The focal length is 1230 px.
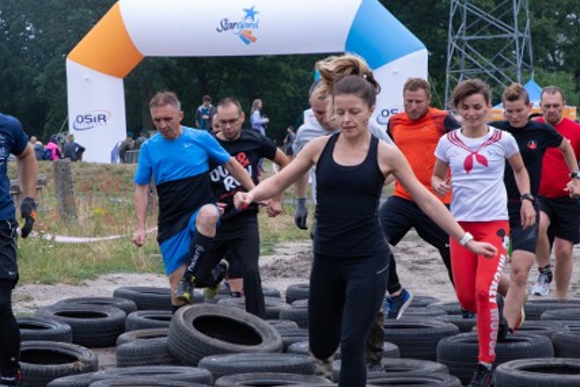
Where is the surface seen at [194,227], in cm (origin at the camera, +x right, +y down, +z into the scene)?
(-71, 25, 918)

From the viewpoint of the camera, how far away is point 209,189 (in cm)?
931

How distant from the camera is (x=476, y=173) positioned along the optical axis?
8046mm

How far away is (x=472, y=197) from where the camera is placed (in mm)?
7958

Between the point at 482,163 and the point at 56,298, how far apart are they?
6.13 metres

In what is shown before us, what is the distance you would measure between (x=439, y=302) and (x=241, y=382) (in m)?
5.38

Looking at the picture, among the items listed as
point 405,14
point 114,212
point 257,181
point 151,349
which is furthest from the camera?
point 405,14

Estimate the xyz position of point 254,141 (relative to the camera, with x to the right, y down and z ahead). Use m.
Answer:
(-0.29, -0.42, 9.94)

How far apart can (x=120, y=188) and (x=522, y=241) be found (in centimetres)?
1921

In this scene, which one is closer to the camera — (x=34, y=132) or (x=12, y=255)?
(x=12, y=255)

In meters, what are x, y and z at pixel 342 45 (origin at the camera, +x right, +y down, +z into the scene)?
(1.28, -3.57, 29.72)

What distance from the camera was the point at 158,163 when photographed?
9.20 metres

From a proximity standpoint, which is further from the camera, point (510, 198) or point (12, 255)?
point (510, 198)

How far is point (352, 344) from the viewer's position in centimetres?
603

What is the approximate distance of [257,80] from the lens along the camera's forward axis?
67.1m

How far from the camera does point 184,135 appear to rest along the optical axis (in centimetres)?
921

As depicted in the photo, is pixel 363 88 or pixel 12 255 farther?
pixel 12 255

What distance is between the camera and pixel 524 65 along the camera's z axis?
55.9 m

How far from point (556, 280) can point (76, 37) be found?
5739 cm

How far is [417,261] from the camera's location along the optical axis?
17.8 metres

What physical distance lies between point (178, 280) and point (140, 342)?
2.31 feet

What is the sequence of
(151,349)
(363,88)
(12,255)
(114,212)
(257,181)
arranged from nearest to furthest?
(363,88) → (12,255) → (151,349) → (257,181) → (114,212)

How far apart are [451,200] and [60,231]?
1142 cm
